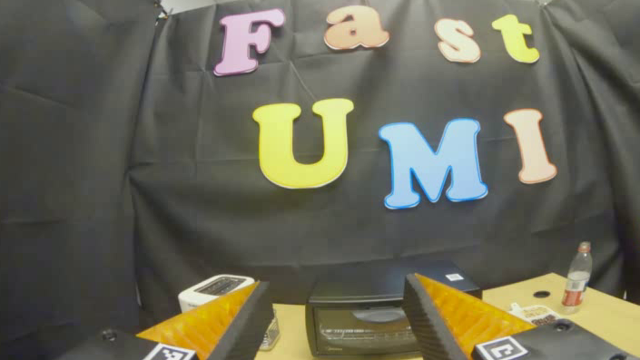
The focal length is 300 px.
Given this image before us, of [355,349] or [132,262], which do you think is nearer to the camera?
[355,349]

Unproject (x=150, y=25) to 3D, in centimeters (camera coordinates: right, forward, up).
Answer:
(-86.9, 107.2, 84.3)

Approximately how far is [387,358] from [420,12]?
1351 millimetres

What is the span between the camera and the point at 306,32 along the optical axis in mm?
1027

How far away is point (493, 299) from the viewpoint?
2.374 feet

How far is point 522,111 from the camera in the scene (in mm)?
902

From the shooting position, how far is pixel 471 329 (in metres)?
0.09

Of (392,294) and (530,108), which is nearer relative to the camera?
(392,294)

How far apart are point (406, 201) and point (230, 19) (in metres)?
1.13

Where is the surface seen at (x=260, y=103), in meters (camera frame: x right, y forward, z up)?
(-0.217, 1.002, 0.310)

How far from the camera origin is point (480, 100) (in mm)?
935

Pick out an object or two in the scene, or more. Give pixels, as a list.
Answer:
- red label (573, 296)

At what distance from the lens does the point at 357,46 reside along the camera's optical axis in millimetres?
994

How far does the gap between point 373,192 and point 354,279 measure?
0.37 meters

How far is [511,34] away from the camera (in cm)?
94.0

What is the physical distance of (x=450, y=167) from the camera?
3.012 ft

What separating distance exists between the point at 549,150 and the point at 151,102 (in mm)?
1621
